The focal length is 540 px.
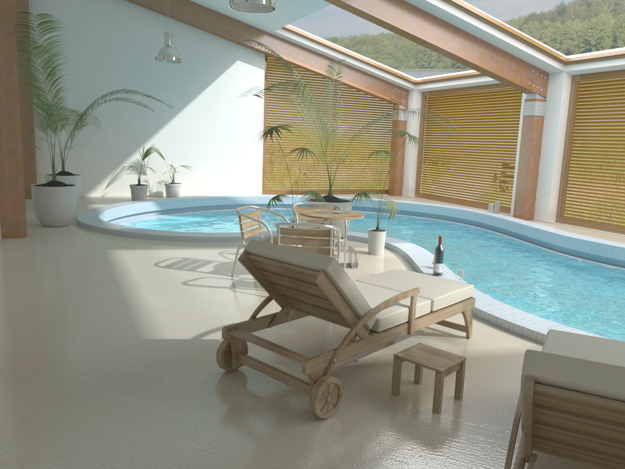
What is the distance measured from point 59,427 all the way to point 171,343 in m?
1.21

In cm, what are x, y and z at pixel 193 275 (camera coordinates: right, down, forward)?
(-130, 44, 588)

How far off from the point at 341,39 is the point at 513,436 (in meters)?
20.6

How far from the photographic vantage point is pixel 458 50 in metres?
10.1

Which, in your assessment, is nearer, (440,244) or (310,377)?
(310,377)

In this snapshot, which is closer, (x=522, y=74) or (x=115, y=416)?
(x=115, y=416)

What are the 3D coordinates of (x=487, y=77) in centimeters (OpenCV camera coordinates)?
(412, -369, 1277)

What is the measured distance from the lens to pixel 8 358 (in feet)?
11.6

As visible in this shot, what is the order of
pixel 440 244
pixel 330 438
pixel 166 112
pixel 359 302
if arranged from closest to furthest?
pixel 330 438, pixel 359 302, pixel 440 244, pixel 166 112

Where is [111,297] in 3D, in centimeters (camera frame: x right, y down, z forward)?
(-184, 57, 497)

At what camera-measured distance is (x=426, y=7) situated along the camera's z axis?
952cm

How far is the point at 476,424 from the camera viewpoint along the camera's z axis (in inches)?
115

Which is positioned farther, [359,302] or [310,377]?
[359,302]

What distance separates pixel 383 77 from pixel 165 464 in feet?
45.6

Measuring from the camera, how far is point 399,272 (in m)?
4.47

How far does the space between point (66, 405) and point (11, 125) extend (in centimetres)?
564

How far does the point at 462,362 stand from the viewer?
317 centimetres

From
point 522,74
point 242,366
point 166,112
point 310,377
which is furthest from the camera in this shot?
point 166,112

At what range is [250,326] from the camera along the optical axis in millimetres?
3455

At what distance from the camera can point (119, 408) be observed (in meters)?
2.95

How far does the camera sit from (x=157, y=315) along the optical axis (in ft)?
14.8

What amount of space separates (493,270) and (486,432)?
5317 mm

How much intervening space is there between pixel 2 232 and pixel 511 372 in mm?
6849
